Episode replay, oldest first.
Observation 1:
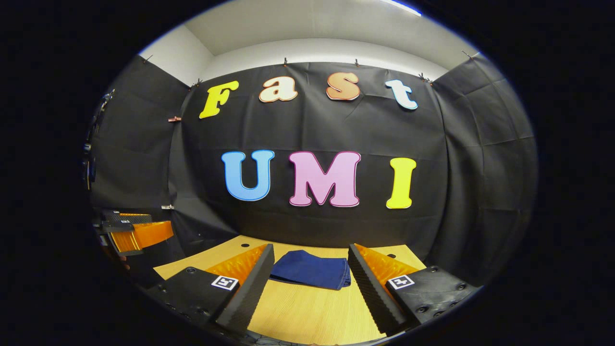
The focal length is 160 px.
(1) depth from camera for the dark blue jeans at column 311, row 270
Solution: 53.0 centimeters
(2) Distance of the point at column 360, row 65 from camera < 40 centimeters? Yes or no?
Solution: no
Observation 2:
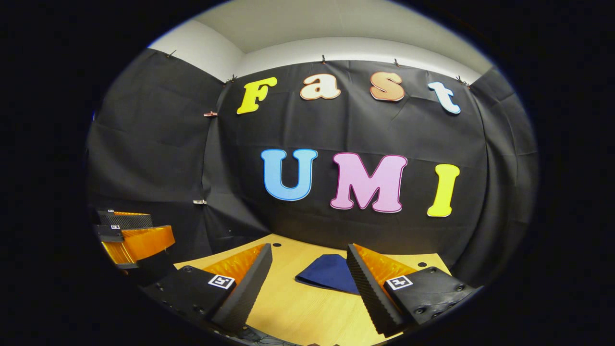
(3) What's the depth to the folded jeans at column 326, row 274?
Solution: 54.7 centimeters
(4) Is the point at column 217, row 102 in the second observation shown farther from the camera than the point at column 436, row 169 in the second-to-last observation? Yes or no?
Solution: yes
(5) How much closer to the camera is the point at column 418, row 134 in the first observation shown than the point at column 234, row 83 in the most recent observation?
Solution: 30.1 centimeters
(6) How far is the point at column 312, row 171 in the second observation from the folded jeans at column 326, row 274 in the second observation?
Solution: 59.5 centimeters
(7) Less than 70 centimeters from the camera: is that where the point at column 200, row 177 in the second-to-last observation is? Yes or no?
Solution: no
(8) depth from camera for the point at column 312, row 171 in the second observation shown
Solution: 84.1 centimeters
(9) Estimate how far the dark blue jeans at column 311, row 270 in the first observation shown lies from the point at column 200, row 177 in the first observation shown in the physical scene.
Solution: 97.1 centimeters
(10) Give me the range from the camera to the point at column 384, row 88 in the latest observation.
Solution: 69.2 centimeters
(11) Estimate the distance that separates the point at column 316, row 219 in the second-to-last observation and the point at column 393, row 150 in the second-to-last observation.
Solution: 60.8 centimeters
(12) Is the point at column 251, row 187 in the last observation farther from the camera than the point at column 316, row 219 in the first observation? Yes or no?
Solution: yes
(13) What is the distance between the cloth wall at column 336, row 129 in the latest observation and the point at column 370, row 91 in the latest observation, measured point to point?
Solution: 35.5 centimeters
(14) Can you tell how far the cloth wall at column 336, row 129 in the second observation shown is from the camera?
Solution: 78.3 centimeters
